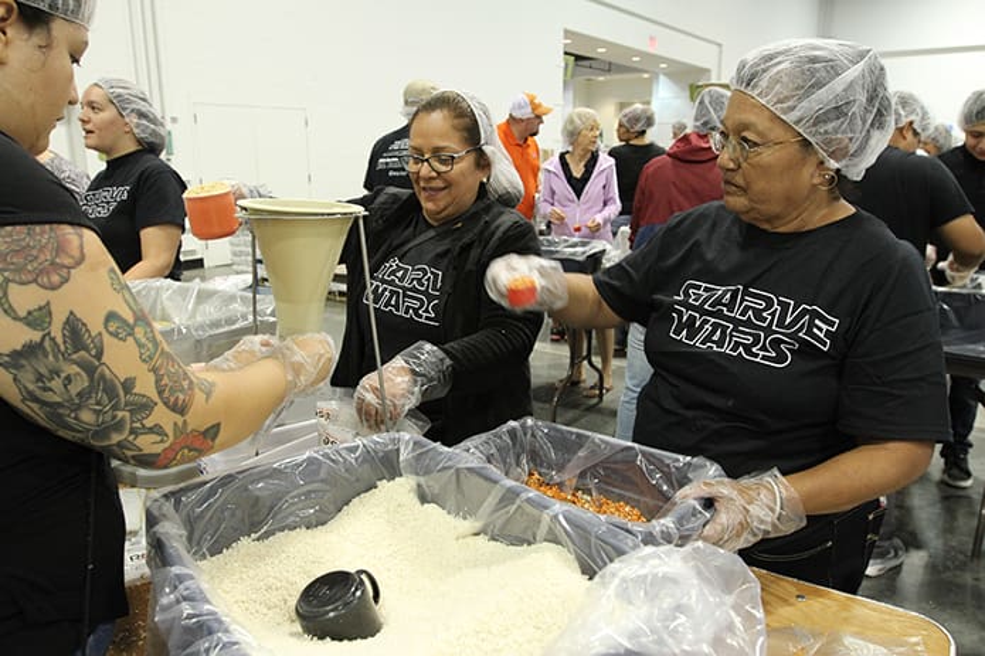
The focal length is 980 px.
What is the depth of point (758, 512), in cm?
116.5
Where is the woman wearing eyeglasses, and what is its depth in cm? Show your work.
Pixel: (784, 320)
Endpoints: (771, 48), (792, 575)
Size in pixels = √((792 − 771)² + (575 − 48)²) = 527 px
Real size ≈ 71.9 cm
Distance from the camera = focal length × real size ÷ size in pixels = 980 × 71.9 ÷ 527 = 133.7 cm
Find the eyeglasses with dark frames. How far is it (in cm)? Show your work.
Pixel: (743, 146)
Endpoints: (712, 146), (805, 139)
Size in pixels = √((805 − 712)² + (146 − 139)²) = 93 px
Real size ≈ 13.0 cm
Distance from the camera = focal length × real size ÷ size in pixels = 980 × 13.0 ÷ 93 = 137.0 cm
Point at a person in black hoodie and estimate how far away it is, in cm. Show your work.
Pixel: (440, 284)
Endpoints: (431, 437), (454, 91)
Size in pixels = √((454 − 431)² + (437 − 91)²) = 347 px
Real size ≈ 58.8 cm
Distance from the camera = focal length × real size ÷ size in pixels = 980 × 58.8 ÷ 347 = 166.1 cm
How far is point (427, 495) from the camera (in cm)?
120.1
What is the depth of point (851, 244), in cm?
130.7
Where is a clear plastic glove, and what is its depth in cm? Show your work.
Pixel: (747, 509)
Endpoints: (671, 502), (802, 509)
Size in pixels = √((802 − 671)² + (509 − 502)²) = 131 px
Real size ≈ 15.8 cm
Distance from the camera = focal length × real size ÷ size in pixels = 980 × 15.8 ÷ 131 = 118.2 cm
